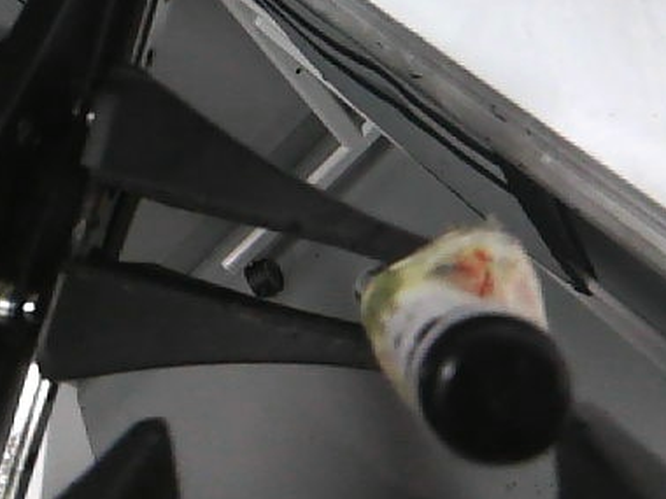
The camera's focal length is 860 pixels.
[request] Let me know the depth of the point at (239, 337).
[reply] 0.176 meters
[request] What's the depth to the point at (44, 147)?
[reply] 0.168 meters
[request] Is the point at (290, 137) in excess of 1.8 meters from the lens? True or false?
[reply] false
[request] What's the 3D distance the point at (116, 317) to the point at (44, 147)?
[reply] 0.036 meters
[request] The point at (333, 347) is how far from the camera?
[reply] 0.177 meters
